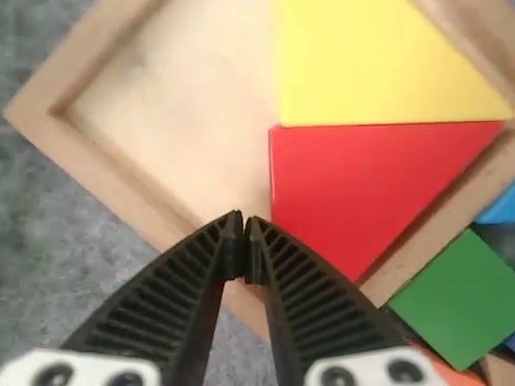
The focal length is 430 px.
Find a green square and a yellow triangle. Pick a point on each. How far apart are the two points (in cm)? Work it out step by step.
Green square: pixel (461, 296), depth ≈ 13.9 cm
Yellow triangle: pixel (363, 35), depth ≈ 12.4 cm
Difference in the image plane ≈ 8.7 cm
Depth difference = 13.9 − 12.4 = 1.5 cm
Straight-line distance = √(difference in the image plane² + depth difference²) = √(8.7² + 1.5²) = 8.8 cm
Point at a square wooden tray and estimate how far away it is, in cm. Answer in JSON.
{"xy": [88, 136], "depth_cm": 13.5}
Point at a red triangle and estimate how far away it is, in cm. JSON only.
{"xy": [363, 186], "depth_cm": 13.1}
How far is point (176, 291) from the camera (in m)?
0.093
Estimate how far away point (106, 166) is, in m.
0.133
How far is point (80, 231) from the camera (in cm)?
14.4
